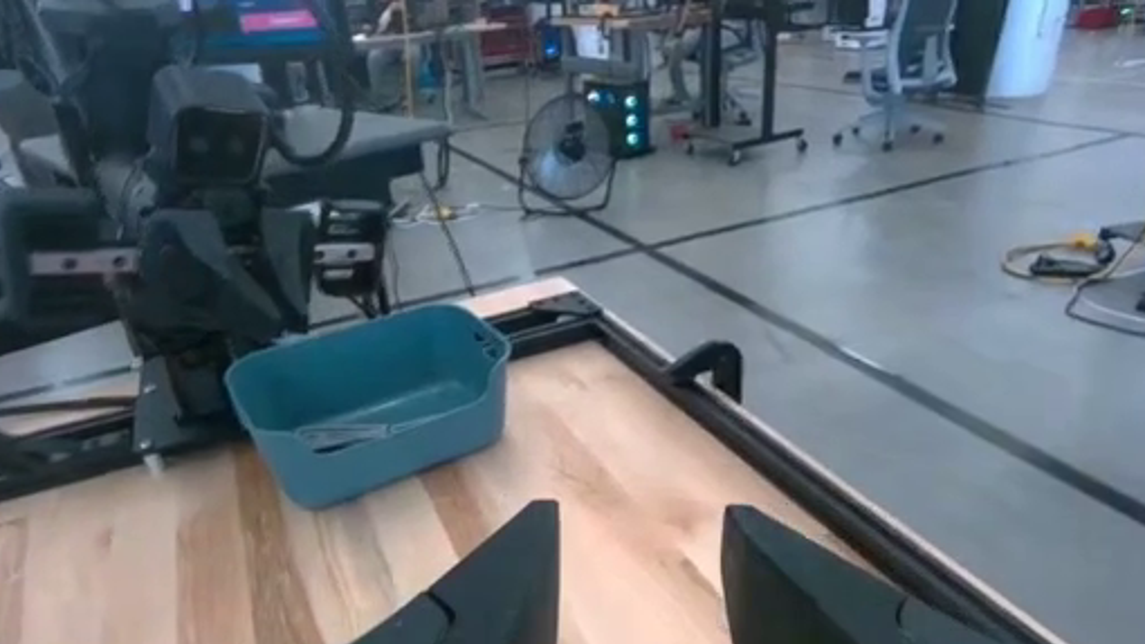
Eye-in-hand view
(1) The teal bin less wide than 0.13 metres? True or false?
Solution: False
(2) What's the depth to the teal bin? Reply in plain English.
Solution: The depth is 0.648 metres.
